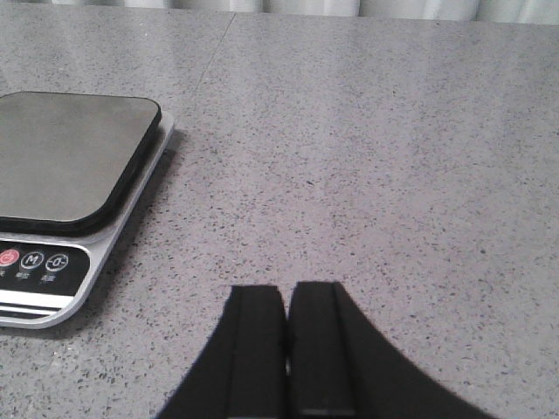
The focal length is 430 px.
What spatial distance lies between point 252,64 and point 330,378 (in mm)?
446

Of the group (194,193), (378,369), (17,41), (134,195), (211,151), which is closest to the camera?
(378,369)

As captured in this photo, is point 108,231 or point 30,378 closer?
point 30,378

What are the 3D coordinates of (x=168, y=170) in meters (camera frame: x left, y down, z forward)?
(0.086, -0.023, 0.342)

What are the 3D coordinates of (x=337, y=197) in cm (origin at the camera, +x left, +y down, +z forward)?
(-4.5, -0.1, 32.0)

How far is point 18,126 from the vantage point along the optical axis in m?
0.320

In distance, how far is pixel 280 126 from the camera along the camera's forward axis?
1.286 ft

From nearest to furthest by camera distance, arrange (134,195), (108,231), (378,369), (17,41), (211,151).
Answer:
(378,369), (108,231), (134,195), (211,151), (17,41)

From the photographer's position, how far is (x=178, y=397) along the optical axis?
0.249 ft

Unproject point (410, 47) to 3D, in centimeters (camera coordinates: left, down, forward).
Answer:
(-16.2, -18.3, 52.1)

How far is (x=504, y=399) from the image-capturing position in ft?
0.696

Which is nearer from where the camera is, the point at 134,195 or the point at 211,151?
the point at 134,195

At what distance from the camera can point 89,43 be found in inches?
20.66

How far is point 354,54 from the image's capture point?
0.506m

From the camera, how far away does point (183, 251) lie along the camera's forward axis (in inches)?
11.03

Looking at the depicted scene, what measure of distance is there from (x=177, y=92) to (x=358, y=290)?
0.933 ft

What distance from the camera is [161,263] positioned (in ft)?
0.896

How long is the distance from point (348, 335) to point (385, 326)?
163 millimetres

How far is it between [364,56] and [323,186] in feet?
0.792

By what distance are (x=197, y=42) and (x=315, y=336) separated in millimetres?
498

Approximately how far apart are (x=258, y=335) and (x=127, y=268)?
0.196 meters

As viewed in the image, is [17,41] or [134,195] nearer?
[134,195]

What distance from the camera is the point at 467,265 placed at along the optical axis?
10.76 inches
